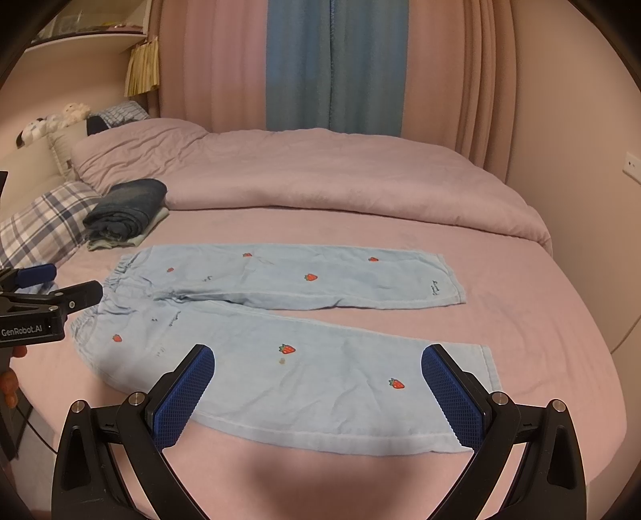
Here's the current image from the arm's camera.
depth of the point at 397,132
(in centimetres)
117.0 centimetres or so.
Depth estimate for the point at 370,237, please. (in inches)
Its depth is about 20.0 inches.
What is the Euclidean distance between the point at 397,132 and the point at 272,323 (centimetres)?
130.3 centimetres
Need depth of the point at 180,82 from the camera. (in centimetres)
I'd estimate 94.5 centimetres.
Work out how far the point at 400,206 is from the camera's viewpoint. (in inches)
Roughly 23.0 inches.
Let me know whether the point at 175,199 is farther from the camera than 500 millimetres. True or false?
True
